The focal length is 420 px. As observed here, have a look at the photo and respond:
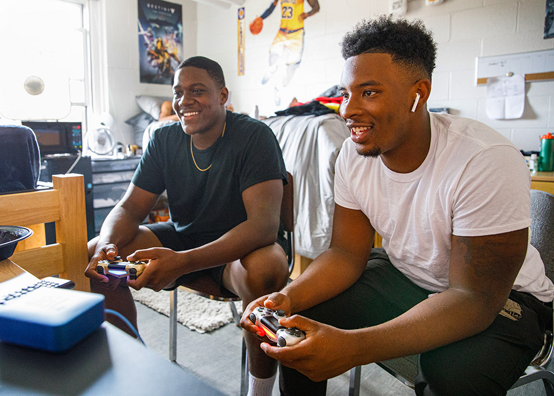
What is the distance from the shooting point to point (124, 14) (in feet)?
13.4

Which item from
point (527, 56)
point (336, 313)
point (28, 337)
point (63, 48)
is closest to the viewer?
point (28, 337)

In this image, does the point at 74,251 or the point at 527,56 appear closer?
the point at 74,251

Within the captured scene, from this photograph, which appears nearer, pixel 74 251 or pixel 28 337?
pixel 28 337

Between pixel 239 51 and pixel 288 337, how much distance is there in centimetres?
408

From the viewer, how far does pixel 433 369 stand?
850 mm

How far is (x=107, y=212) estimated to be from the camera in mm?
3262

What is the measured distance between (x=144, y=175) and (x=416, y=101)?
1.08 meters

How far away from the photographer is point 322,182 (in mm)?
2246

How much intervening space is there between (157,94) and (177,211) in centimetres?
317

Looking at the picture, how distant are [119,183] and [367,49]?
2813 mm

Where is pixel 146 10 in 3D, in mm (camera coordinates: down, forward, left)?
(-1904, 4246, 1319)

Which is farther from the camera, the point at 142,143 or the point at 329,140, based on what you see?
the point at 142,143

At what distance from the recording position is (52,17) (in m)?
3.75

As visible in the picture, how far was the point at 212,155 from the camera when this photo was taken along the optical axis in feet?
5.26

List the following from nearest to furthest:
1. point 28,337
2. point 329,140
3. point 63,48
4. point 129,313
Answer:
point 28,337, point 129,313, point 329,140, point 63,48

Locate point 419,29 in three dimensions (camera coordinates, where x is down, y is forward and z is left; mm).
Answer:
(-420, 1042, -354)

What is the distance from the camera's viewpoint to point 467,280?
88cm

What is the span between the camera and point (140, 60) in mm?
4258

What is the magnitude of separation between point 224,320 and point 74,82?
3.07 meters

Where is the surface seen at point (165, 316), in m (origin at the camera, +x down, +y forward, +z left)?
(0.59, 2.09, 0.56)

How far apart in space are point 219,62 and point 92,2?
133cm

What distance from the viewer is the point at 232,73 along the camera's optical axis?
4.51 meters
